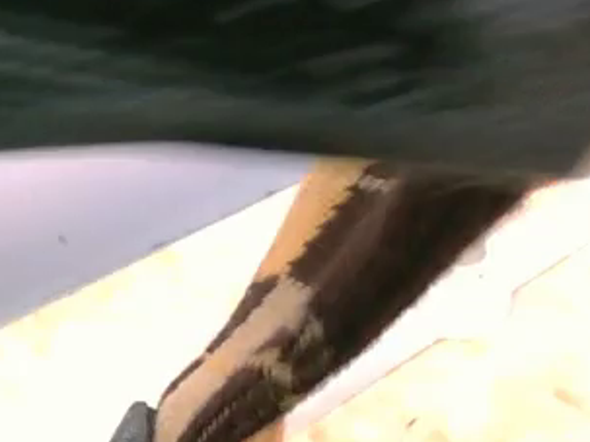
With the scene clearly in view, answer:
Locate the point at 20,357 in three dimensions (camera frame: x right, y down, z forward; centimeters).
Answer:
(-17.7, 8.8, 52.2)

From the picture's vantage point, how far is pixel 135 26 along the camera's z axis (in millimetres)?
41

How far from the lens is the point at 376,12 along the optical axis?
43mm

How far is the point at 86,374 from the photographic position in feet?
1.658

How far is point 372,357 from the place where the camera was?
1.599 ft

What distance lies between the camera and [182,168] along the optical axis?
0.629m

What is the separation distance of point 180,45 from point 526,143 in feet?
0.068

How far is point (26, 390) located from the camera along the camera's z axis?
1.639 ft

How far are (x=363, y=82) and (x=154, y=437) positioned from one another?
0.272 ft

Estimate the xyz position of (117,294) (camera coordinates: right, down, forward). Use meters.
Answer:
(-0.119, 0.050, 0.553)

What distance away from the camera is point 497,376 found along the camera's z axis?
1.556 feet

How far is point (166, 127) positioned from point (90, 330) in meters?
0.510

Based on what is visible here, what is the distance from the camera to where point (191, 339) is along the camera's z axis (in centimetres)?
51.6

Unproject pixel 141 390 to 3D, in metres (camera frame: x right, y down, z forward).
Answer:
(-0.093, 0.101, 0.491)

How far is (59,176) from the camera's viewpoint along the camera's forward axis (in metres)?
0.584

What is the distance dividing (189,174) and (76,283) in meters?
0.118
